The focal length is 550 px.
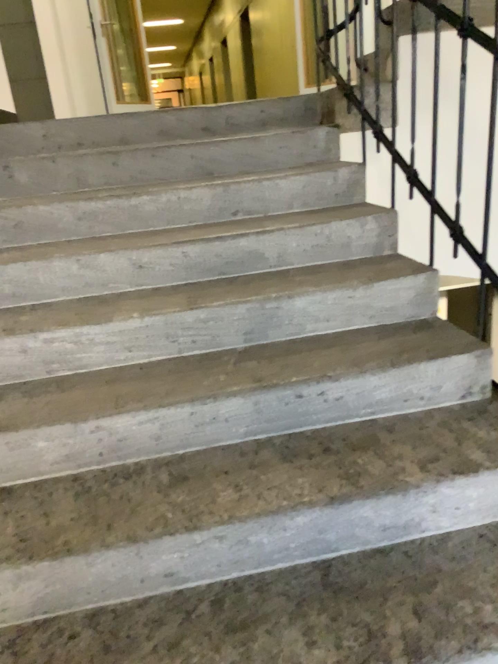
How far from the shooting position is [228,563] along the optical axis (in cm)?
121

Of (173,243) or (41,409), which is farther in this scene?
(173,243)

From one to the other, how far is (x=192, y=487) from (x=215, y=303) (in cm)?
59

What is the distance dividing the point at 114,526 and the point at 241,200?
139 centimetres

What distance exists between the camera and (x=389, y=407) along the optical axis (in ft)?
4.92

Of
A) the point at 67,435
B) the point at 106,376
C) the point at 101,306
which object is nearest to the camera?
the point at 67,435

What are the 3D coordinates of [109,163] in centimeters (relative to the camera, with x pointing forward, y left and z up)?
(234, 60, 69)

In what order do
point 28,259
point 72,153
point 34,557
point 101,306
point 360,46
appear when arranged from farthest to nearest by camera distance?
point 72,153
point 360,46
point 28,259
point 101,306
point 34,557

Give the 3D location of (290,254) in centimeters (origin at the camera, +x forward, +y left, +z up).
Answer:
(194, -15, 25)

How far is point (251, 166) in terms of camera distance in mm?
2404

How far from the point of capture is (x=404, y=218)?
8.71ft

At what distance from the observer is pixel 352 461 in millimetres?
1315

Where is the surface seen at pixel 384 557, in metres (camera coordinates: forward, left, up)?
(1.22, -0.30, -0.52)

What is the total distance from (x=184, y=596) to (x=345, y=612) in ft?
1.12

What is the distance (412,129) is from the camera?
2.24m

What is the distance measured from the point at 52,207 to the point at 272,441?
126cm

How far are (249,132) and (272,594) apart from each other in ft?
6.71

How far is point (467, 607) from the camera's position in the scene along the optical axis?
1081mm

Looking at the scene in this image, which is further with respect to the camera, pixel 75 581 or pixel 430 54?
pixel 430 54

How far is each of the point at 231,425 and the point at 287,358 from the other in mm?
266

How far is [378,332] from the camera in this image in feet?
5.54

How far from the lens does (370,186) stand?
7.47ft

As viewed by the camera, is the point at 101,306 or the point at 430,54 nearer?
the point at 101,306
